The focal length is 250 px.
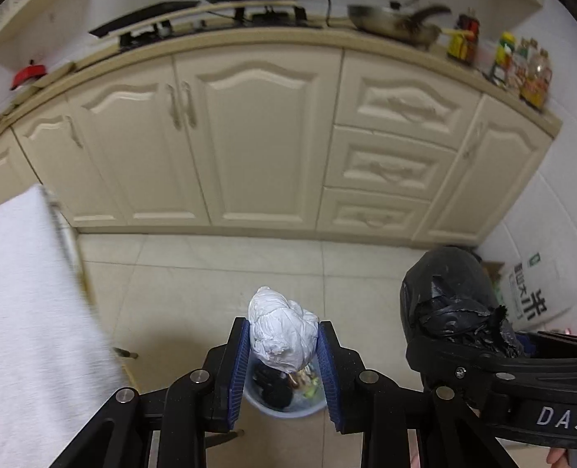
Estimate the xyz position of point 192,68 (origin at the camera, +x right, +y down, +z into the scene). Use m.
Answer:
(-0.228, -0.418, 0.506)

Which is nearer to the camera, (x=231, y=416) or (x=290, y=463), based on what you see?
(x=231, y=416)

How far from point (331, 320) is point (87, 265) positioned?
1099mm

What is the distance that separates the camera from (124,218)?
942 mm

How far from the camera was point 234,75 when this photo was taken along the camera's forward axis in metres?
0.533

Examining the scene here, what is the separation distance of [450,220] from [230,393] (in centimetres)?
107.6

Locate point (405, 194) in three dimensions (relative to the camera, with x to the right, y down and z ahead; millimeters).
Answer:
(405, -144, 820)

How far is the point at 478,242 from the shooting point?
38.86 inches

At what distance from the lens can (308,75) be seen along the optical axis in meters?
0.535

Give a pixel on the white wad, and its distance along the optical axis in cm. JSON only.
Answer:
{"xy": [283, 333], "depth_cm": 10.9}

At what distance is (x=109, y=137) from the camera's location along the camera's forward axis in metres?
0.631

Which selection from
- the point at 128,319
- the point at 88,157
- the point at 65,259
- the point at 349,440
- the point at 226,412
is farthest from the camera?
the point at 128,319

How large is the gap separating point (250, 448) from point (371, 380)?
76.0cm

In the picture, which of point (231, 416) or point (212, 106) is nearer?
point (231, 416)

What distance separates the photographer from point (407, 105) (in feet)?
1.863

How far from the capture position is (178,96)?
1.850ft

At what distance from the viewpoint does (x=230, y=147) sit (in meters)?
0.705

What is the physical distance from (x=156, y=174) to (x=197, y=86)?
13.90 inches
